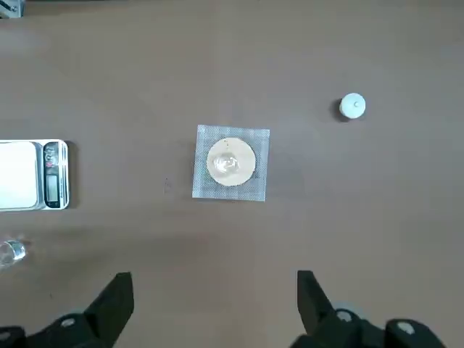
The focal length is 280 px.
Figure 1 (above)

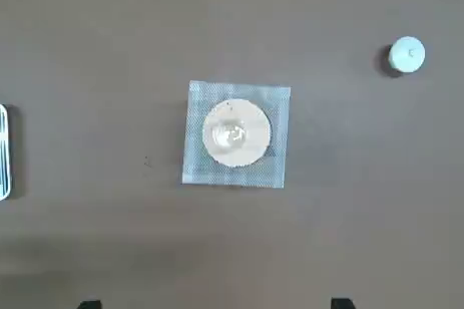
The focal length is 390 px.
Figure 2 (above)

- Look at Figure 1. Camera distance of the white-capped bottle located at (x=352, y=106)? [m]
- Close to 0.572 metres.
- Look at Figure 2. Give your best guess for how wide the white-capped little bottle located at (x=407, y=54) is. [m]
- I'd put it at 0.054 metres.
